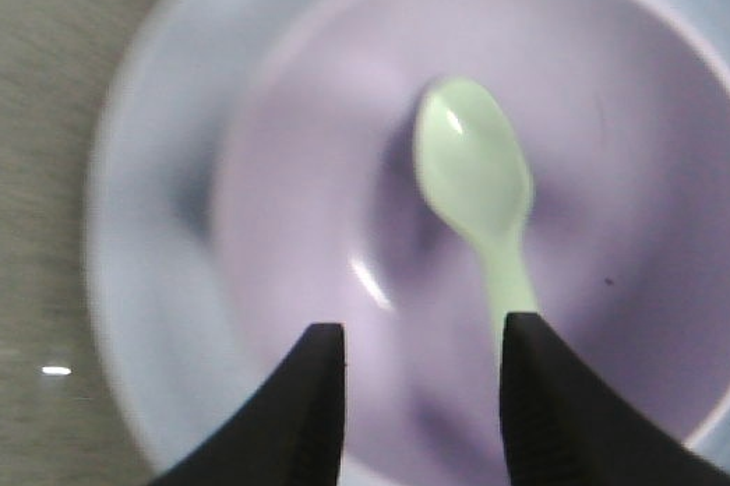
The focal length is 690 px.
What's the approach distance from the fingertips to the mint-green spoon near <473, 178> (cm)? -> 8.9
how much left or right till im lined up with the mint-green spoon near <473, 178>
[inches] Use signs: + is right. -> +0.7
